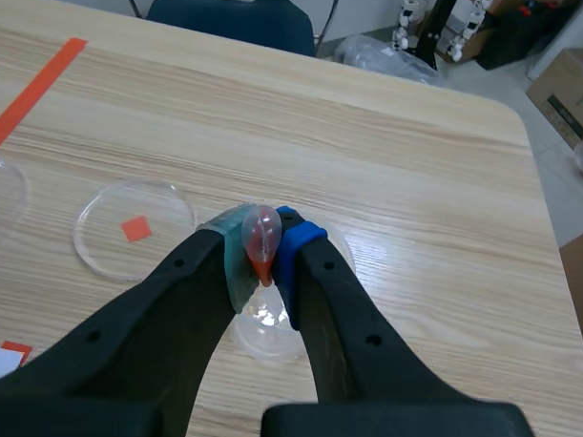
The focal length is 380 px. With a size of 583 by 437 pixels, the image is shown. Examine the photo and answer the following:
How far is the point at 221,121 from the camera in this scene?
0.383 m

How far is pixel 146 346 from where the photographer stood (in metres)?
0.073

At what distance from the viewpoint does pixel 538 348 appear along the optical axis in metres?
0.298

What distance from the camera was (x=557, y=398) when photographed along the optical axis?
279 millimetres

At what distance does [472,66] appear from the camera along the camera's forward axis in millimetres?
1763

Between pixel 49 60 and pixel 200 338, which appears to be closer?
pixel 200 338

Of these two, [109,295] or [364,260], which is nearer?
[109,295]

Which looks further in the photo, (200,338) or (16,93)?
(16,93)

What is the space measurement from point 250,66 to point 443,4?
1370 millimetres

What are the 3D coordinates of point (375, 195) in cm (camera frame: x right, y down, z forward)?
(8.1, -2.3, 36.0)

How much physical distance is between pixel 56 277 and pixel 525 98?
78.23 inches

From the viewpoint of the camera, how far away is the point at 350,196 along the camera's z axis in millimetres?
355

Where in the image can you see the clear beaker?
(266, 322)

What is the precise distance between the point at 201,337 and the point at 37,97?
0.385 m

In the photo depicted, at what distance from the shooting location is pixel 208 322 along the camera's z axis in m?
0.098

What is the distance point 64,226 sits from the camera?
11.88 inches

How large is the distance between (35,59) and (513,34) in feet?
6.118

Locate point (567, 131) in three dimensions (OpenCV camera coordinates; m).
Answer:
(1.193, -0.378, 1.558)
